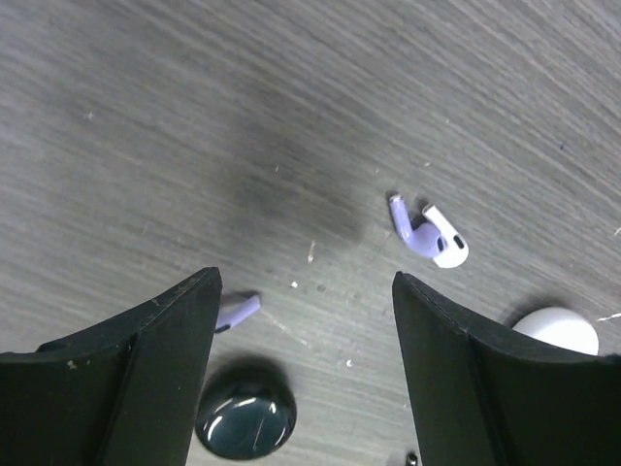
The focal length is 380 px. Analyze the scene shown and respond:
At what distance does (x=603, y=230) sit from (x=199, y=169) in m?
0.200

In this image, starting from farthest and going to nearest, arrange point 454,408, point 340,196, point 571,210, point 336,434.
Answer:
point 336,434
point 571,210
point 340,196
point 454,408

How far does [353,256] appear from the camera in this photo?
17.4cm

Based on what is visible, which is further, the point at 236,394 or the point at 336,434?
the point at 336,434

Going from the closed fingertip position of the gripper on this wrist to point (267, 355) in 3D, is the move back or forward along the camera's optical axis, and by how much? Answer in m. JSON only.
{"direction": "forward", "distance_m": 0.036}

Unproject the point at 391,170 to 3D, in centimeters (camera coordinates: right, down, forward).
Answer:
(3.5, -2.7, 16.2)

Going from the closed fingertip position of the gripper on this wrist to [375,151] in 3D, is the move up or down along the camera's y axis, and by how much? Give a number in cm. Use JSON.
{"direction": "up", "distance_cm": 5.1}

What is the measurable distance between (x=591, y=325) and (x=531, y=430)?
20.0 centimetres

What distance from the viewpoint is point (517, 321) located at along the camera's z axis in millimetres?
205

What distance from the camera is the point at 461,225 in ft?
0.582

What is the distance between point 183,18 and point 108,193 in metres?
0.070

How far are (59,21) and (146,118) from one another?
38mm

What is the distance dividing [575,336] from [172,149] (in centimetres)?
21.1

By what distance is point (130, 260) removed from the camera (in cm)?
15.7

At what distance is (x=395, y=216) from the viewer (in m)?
0.166

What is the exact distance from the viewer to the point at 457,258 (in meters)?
0.171

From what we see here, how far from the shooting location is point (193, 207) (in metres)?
0.154

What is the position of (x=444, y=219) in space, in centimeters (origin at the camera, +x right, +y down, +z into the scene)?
(5.8, -0.6, 16.4)

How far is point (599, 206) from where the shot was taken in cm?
18.7

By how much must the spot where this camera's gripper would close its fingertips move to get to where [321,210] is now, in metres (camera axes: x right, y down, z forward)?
(0.007, -0.027, 0.014)

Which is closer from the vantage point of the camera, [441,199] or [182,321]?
[182,321]

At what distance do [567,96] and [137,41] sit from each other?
174 mm

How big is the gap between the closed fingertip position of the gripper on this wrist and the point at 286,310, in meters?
0.035

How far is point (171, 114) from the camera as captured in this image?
0.140 meters

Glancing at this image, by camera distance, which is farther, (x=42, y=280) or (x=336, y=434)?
(x=336, y=434)

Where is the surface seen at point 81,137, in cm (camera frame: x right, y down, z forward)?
(-8.3, -3.6, 13.8)

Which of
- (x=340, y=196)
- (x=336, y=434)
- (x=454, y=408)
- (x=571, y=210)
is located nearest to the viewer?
(x=454, y=408)
